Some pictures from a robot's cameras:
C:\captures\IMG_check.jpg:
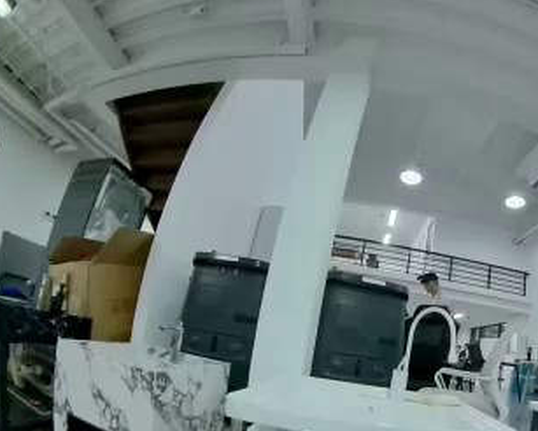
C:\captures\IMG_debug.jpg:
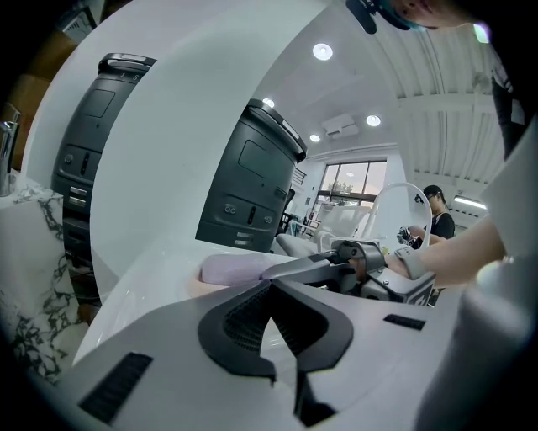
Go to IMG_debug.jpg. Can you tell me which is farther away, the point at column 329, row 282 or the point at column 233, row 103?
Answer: point at column 233, row 103
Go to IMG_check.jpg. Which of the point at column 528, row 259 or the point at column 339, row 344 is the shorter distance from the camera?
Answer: point at column 339, row 344
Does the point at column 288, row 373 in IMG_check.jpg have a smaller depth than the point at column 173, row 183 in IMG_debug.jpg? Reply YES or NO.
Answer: NO
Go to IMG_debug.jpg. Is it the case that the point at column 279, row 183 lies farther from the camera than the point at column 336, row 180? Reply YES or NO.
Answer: NO
